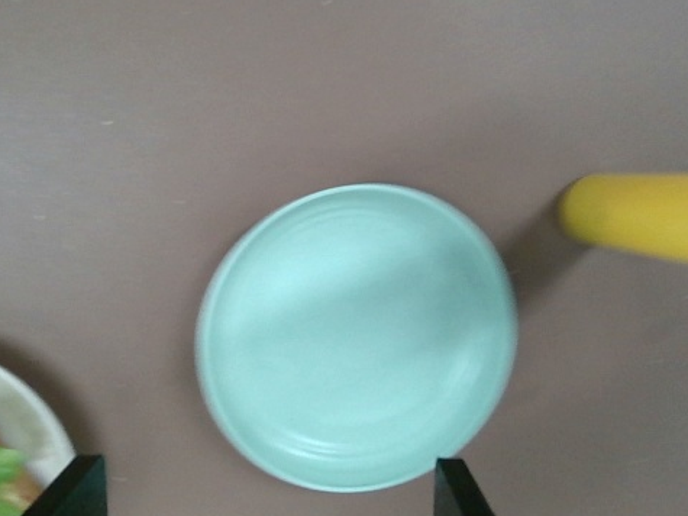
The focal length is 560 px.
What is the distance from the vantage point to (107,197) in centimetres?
33.0

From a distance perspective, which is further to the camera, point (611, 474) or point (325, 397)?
point (611, 474)

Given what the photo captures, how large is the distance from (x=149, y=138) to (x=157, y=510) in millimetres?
246

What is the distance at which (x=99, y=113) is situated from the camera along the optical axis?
32.1cm

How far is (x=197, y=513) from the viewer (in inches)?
14.75

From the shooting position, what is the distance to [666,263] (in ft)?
1.360

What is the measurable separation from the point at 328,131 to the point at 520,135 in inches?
5.07

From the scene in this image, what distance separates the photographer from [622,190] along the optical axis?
0.345 metres

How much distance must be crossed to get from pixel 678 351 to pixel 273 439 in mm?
308

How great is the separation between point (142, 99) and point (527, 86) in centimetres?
24.3

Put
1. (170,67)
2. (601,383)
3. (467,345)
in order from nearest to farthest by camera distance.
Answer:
(170,67), (467,345), (601,383)

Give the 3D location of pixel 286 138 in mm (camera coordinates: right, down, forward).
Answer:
(-36, -74, 345)

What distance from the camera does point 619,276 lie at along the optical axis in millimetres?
408

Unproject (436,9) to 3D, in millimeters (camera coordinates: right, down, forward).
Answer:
(57, -153, 350)

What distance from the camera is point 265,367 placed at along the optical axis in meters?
0.358

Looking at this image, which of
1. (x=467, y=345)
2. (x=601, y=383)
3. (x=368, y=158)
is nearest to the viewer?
(x=368, y=158)

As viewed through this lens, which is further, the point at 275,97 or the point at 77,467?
the point at 275,97

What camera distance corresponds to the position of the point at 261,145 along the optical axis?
0.343 m

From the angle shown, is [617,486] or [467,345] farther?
[617,486]

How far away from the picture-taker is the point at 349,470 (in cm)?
37.1

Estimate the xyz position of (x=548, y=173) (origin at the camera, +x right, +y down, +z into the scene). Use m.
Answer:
(0.137, -0.057, 0.384)

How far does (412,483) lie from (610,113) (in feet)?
0.953

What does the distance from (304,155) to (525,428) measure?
0.831ft
